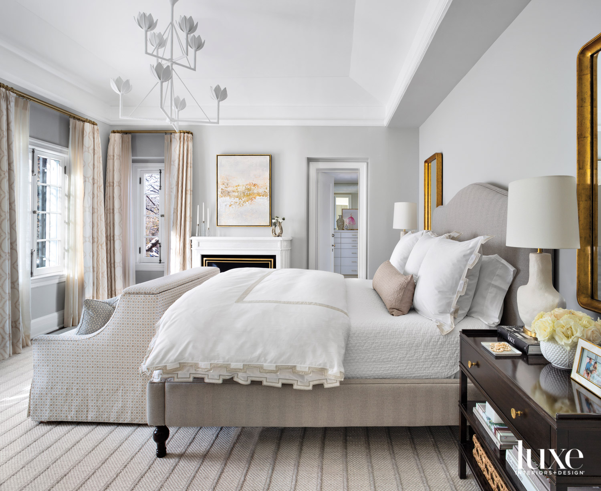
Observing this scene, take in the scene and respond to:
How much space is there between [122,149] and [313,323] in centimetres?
430

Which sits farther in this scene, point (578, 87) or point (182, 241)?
point (182, 241)

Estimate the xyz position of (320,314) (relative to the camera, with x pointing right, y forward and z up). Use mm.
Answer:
(98, 1722, -334)

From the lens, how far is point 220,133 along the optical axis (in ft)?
15.8

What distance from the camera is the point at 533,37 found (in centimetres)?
196

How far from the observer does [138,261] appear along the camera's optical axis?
4977 mm

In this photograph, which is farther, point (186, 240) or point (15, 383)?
point (186, 240)

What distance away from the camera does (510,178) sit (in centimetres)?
221

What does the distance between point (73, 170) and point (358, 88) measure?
349 centimetres

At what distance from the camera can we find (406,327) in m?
1.74

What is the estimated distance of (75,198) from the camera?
4.05 metres

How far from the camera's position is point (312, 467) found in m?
1.63

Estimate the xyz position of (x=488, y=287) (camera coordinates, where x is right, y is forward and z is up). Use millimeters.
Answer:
(975, 1833, -217)

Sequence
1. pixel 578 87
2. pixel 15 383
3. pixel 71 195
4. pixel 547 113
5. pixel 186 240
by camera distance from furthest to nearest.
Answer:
1. pixel 186 240
2. pixel 71 195
3. pixel 15 383
4. pixel 547 113
5. pixel 578 87

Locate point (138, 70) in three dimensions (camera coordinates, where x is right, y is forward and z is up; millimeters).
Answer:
(-1848, 4043, 2003)

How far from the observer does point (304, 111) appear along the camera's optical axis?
4.66m

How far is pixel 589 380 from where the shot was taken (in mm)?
960

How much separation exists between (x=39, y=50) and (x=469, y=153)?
158 inches

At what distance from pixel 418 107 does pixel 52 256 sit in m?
4.34

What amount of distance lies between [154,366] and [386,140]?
4.04 m

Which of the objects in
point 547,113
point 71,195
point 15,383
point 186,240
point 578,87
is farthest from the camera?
point 186,240

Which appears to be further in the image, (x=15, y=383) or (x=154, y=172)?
(x=154, y=172)

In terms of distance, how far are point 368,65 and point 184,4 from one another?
188cm
